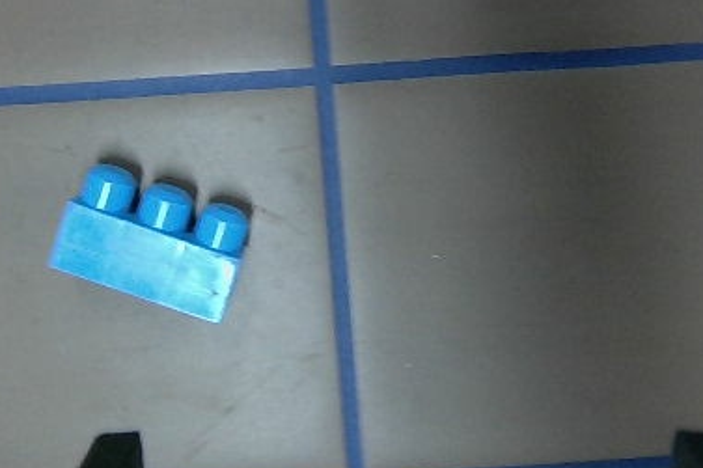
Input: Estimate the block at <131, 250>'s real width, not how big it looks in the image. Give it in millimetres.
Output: Just about 61 mm.
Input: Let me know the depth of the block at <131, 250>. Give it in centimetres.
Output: Estimated at 45.7 cm.
